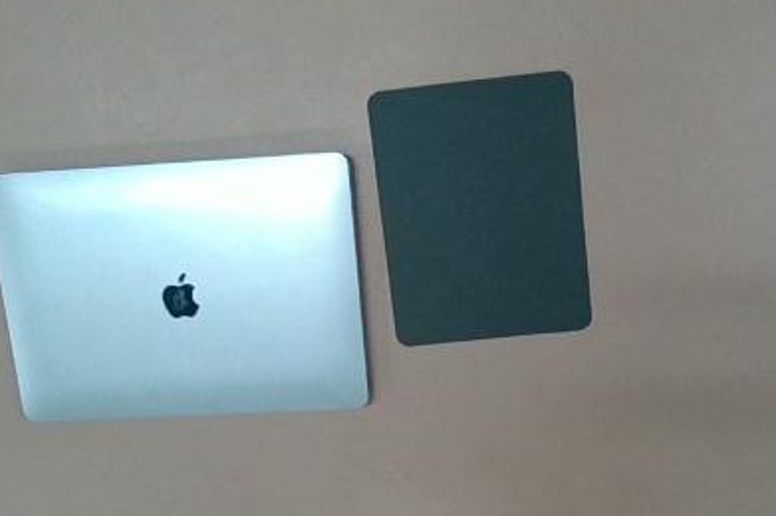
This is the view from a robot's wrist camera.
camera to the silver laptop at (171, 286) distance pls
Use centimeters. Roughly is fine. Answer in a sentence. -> It's about 64 centimetres away.
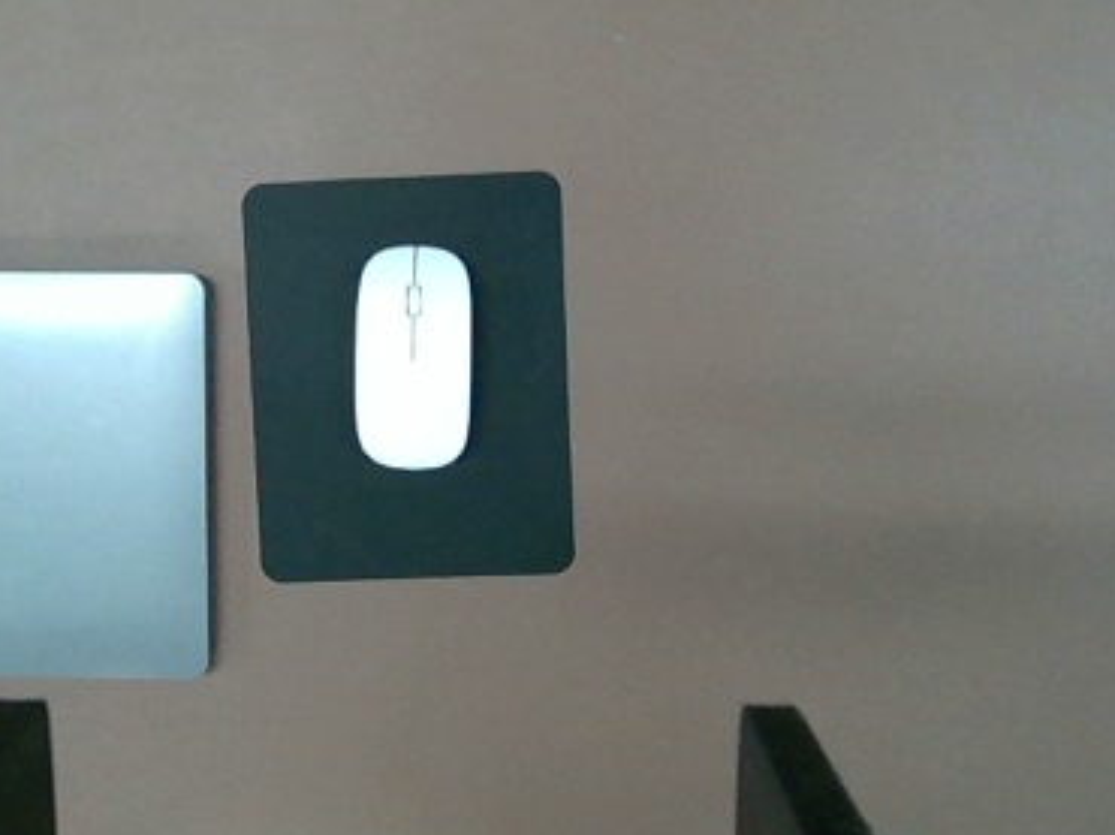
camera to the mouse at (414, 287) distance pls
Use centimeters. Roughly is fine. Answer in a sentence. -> It's about 59 centimetres away.
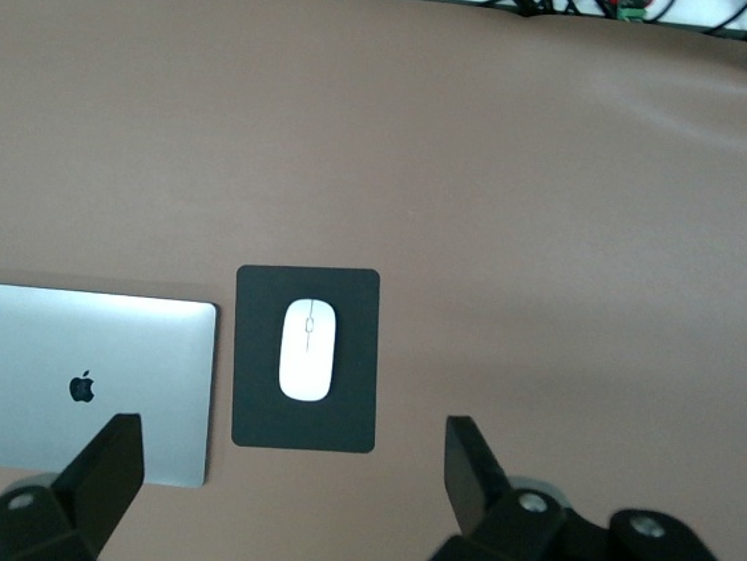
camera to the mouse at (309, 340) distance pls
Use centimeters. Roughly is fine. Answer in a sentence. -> It's about 57 centimetres away.
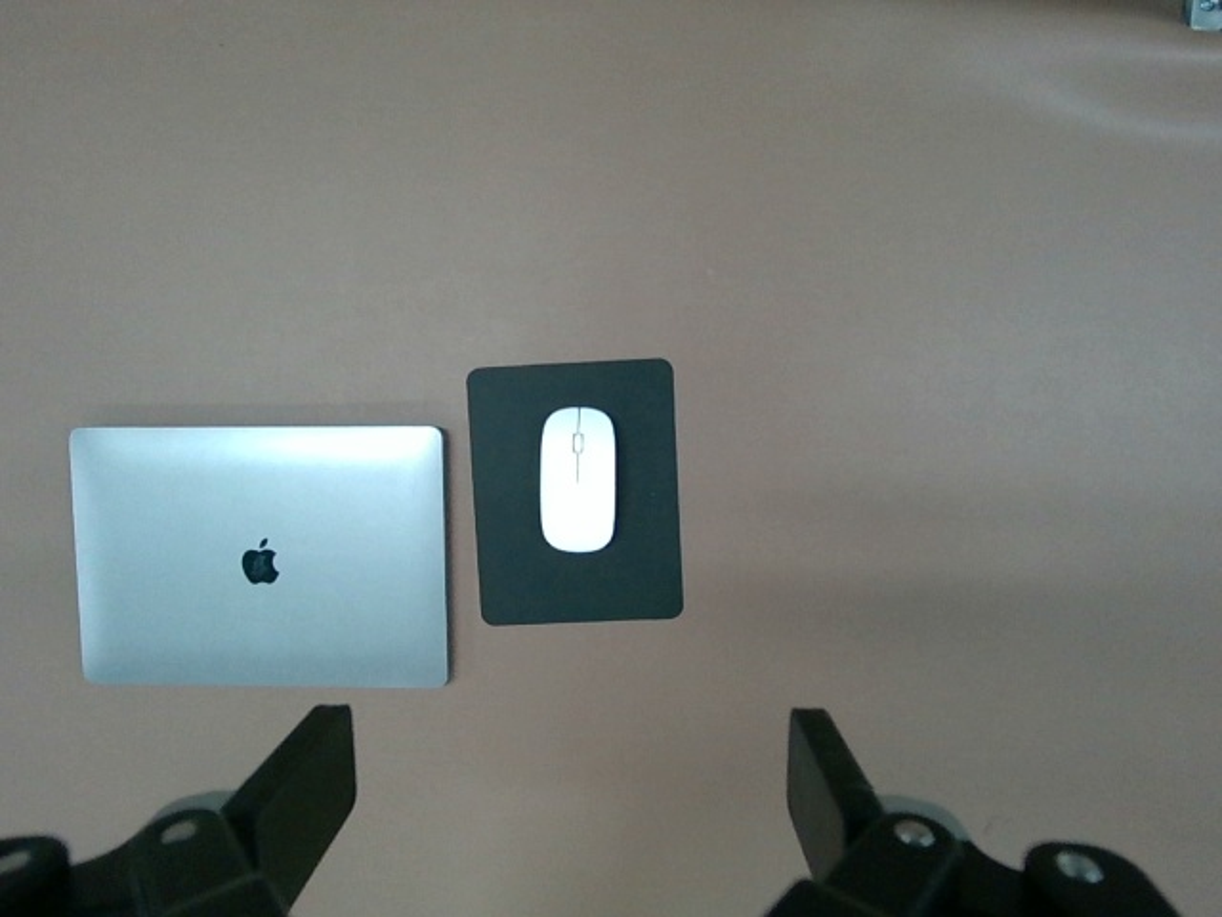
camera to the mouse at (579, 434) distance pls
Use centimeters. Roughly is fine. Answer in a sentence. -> It's about 57 centimetres away.
